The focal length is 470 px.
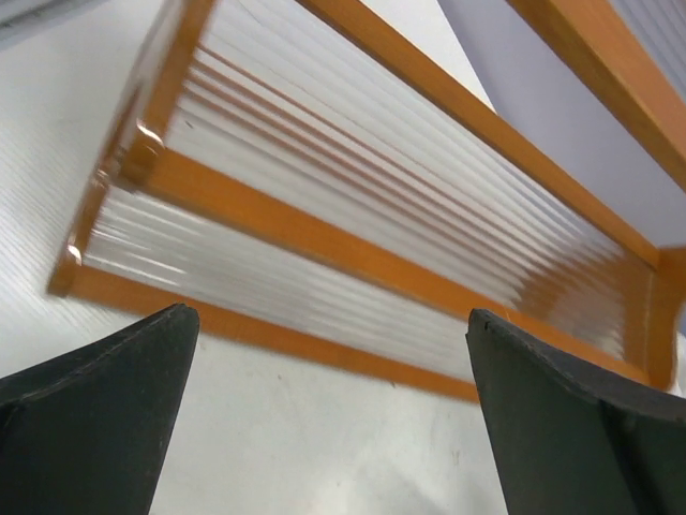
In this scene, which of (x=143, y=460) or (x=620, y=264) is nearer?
(x=143, y=460)

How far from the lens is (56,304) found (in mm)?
295

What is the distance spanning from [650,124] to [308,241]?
14.2cm

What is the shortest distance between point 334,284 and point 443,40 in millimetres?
335

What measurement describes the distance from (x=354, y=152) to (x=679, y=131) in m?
0.318

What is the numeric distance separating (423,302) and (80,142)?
0.251 meters

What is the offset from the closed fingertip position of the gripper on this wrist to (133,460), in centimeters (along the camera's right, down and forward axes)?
(-4.5, 2.9, -4.2)

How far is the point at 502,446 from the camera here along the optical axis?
115 mm

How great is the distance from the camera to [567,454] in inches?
3.18

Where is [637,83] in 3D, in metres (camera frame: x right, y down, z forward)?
(0.088, -0.052, 0.137)

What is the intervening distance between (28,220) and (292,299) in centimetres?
19.6

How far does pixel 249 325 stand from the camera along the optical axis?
0.346 meters

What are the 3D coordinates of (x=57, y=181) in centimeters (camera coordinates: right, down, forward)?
(-18.7, -4.9, 30.3)

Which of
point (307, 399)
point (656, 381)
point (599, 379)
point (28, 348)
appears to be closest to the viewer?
point (599, 379)

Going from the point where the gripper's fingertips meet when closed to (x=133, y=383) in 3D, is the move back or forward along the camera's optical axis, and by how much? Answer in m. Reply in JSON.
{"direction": "back", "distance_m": 0.042}

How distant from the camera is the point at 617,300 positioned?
0.456 meters

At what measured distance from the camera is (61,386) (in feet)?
0.268

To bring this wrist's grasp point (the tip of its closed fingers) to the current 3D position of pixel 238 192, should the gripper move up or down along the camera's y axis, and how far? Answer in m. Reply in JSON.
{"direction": "up", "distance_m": 0.047}

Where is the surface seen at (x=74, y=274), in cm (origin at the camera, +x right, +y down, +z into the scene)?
(-16.8, 1.0, 28.9)

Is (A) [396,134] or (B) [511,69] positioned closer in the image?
(A) [396,134]

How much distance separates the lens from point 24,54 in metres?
0.299

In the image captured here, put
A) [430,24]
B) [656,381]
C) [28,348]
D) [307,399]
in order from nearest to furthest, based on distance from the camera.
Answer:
[28,348]
[307,399]
[656,381]
[430,24]

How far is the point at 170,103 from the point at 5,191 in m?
0.179

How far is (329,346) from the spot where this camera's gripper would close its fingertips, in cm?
24.4

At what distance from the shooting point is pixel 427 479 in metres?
0.467

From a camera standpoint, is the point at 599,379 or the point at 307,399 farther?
the point at 307,399

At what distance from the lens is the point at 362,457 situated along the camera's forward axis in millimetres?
423
